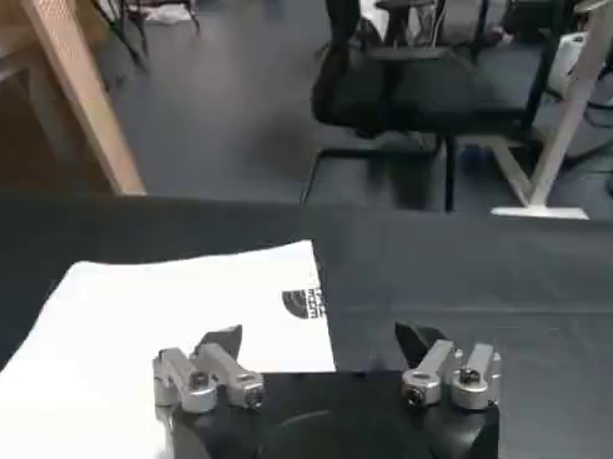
In this photo, of pixel (584, 85) and pixel (410, 298), the one closer to the camera is pixel (410, 298).
Pixel (244, 43) has a depth from the camera of 11.2 feet.
From the viewpoint of this photo, pixel (155, 67) is 10.0 feet away.
The segment joining pixel (584, 85) and pixel (559, 188) has a length of 1.7 feet.
